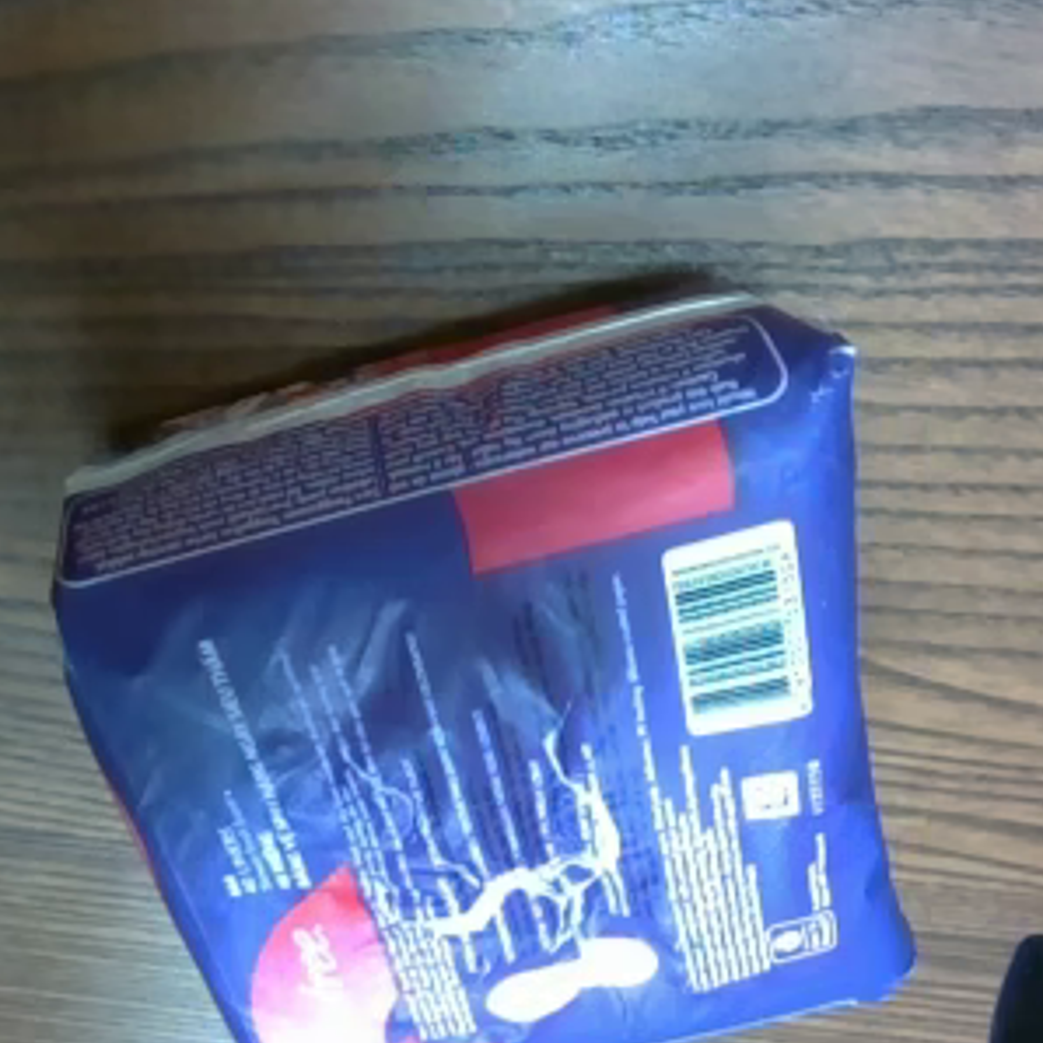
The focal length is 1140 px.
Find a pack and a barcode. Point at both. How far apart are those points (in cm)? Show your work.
Pack: pixel (453, 593), depth: about 16.0 cm
Barcode: pixel (733, 575), depth: about 16.0 cm
Difference across the image: about 3.9 cm
Depth difference = 16.0 - 16.0 = 0.0 cm
Distance = sqrt(difference across the image^2 + depth difference^2) = sqrt(3.9^2 + 0.0^2) = 3.9 cm
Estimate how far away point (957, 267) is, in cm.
19.7
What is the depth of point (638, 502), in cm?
15.6
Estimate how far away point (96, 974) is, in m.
0.28
